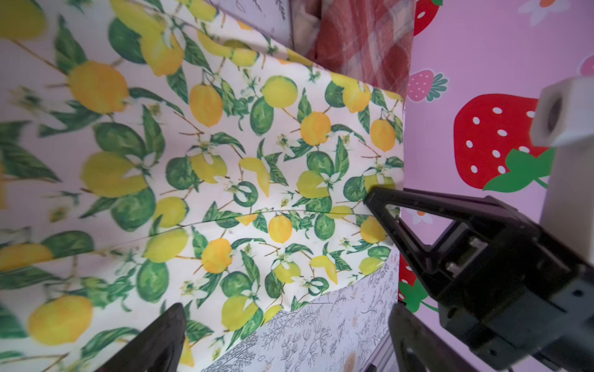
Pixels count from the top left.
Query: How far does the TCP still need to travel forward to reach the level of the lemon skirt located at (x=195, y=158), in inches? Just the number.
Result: 2.9
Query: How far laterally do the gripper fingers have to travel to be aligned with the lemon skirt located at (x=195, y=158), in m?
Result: left by 0.061
